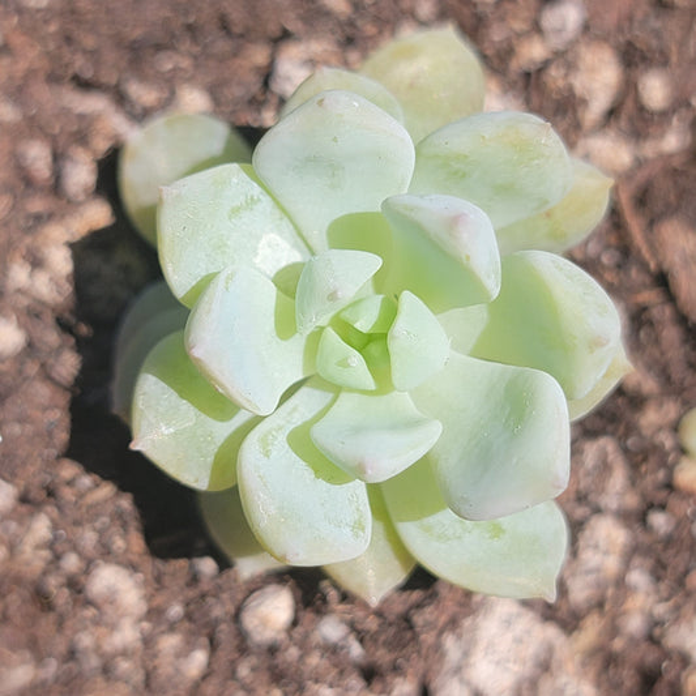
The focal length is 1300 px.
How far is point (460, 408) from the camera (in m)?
0.147
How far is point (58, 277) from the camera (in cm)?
16.7
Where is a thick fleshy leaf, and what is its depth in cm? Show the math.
Pixel: (300, 487)
Endpoints: (277, 410), (324, 563)
Span in the image = sqrt((324 - 277)^2 + (563 - 410)^2) = 160 px
Physical span: about 1.8 cm
Distance from the camera = focal length * physical span / span in the image = 1300 * 1.8 / 160 = 14.6 cm
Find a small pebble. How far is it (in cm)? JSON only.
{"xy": [268, 615], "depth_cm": 16.1}
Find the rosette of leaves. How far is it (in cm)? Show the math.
Pixel: (374, 327)
Endpoints: (366, 64), (389, 589)
Span in the image = sqrt((389 - 366)^2 + (589 - 64)^2) = 526 px
Physical span: about 5.9 cm
Distance from the camera = focal length * physical span / span in the image = 1300 * 5.9 / 526 = 14.6 cm
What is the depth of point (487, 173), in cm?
14.6
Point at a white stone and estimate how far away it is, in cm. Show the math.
Pixel: (597, 562)
Endpoints: (576, 610), (615, 517)
Span in the image = sqrt((615 - 576)^2 + (610 - 517)^2) = 101 px
Physical span: about 1.3 cm
Distance from the camera = focal length * physical span / span in the image = 1300 * 1.3 / 101 = 16.7 cm
